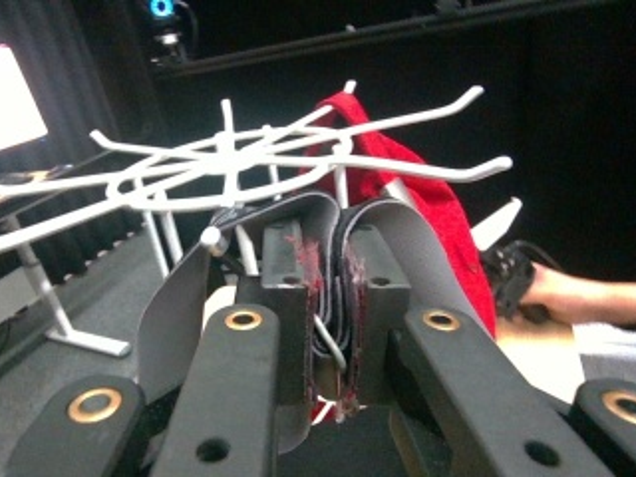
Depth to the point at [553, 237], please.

1328 mm

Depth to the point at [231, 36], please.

1510 mm

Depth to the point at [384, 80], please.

1271 mm

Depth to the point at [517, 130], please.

1223 mm

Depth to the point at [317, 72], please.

1318 mm

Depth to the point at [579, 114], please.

1154 mm

